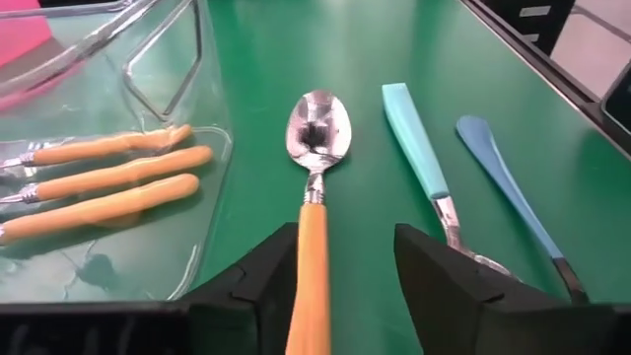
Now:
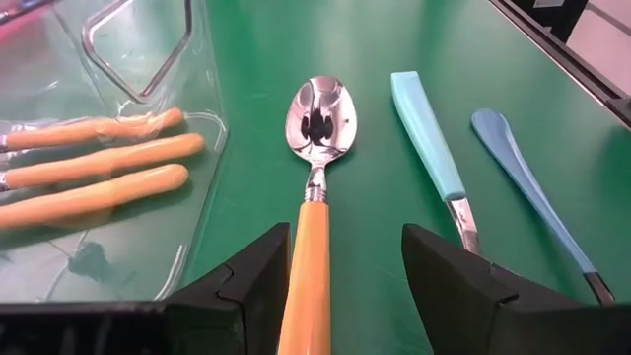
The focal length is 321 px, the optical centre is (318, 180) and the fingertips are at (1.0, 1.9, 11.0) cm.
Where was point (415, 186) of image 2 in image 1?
[405, 188]
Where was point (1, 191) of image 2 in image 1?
[31, 203]
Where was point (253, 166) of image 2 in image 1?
[257, 173]
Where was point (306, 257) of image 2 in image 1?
[307, 258]
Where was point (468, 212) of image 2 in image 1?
[452, 209]
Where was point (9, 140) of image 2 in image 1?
[36, 156]
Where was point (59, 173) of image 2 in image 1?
[90, 183]
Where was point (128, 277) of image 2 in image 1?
[147, 277]
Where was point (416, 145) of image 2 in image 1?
[405, 151]
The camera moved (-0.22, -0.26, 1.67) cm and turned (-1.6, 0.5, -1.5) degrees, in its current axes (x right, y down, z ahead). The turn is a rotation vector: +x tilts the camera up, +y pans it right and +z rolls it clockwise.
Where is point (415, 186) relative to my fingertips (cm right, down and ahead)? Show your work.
Match in image 1: (405, 188)
Lens distortion: small
Without the rotation = (405, 188) rotated by (1.6, -0.5, 1.5) degrees = (402, 181)
Shift in x = 402 − 415 = -13 px
Pixels from centre = 402 − 318 = 84 px
Depth = (focal length × move right − pixels from centre × move ahead) / shift = (321 × (-0.22) − 84 × 1.67) / (-13) = (-70.62 − 140.28) / (-13) = -210.9 / (-13) = 16.2 cm
Right of the camera = (x − centre x) × depth / focal length = (415 − 318) × 16.2 / 321 = 4.9 cm
Down from the camera = (y − centre y) × depth / focal length = (186 − 180) × 16.2 / 321 = 0.3 cm
From the fingertips = (right, down, depth) − fingertips = (4.9, 0.3, 16.2) − (1.0, 1.9, 11.0) = (3.9, -1.6, 5.2) cm
Is that point where the fingertips would close? no
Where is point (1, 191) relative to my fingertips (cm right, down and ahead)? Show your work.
Match in image 1: (31, 203)
Lens distortion: small
Without the rotation = (31, 203) rotated by (1.6, -0.5, 1.5) degrees = (26, 187)
Shift in x = 26 − 1 = 25 px
Pixels from centre = 26 − 318 = -292 px
Depth = (focal length × move right − pixels from centre × move ahead) / shift = (321 × (-0.22) − (-292) × 1.67) / 25 = (-70.62 − (-487.64)) / 25 = 417.02 / 25 = 16.7 cm
Right of the camera ≈ -16.7 cm
Down from the camera ≈ 0.6 cm
From the fingertips = (right, down, depth) − fingertips = (-16.7, 0.6, 16.7) − (1.0, 1.9, 11.0) = (-17.7, -1.3, 5.7) cm
Is that point where the fingertips would close? no
